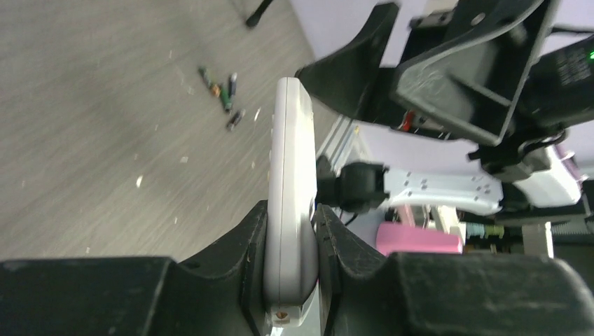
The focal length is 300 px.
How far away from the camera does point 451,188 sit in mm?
496

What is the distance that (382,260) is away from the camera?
7.6cm

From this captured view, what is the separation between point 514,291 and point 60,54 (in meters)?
0.38

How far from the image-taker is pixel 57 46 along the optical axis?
0.29m

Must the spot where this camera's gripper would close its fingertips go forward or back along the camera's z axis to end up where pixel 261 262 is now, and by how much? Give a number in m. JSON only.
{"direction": "back", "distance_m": 0.047}

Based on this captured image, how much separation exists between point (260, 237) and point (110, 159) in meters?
0.28

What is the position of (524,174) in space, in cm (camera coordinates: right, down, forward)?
(22.8, 0.6, 30.0)

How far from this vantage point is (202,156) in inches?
16.01

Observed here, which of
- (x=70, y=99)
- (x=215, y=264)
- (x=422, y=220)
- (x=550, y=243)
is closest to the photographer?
(x=215, y=264)

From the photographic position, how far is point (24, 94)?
0.858 feet

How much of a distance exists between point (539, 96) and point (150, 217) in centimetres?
38.3

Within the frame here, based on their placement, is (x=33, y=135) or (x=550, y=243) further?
(x=550, y=243)

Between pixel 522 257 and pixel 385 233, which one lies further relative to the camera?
pixel 385 233

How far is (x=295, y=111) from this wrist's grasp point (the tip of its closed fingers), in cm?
4.9

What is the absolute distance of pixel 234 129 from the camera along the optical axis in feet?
1.52

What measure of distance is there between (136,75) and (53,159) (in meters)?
0.13

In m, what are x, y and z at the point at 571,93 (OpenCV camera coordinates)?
(0.201, -0.055, 0.220)

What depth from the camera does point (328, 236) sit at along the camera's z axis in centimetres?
9.6

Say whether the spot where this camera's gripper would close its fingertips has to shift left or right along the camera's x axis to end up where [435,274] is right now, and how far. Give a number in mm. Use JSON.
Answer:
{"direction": "right", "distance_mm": 18}

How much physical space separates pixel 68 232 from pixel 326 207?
26.7 cm

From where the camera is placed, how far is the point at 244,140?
1.568 feet

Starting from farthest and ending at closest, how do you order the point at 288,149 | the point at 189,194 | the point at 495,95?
the point at 189,194 > the point at 495,95 > the point at 288,149

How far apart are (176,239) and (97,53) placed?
8.70 inches

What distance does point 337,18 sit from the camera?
0.67 m

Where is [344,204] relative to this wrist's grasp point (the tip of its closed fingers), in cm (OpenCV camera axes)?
(8.5, 4.4, 37.4)

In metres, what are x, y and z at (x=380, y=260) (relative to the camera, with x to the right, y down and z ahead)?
(0.021, 0.023, 0.076)

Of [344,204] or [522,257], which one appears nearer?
[522,257]
